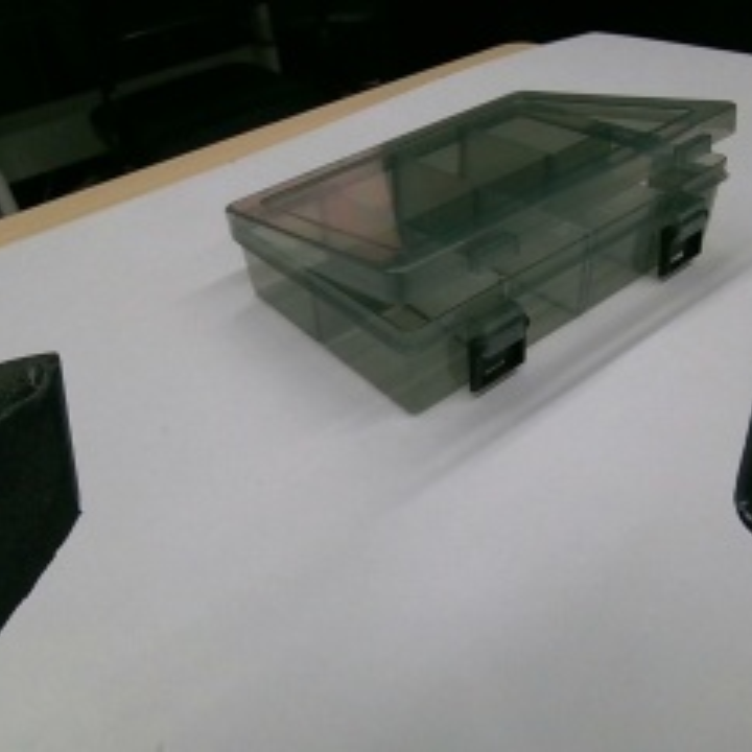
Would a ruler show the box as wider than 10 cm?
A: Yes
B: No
A
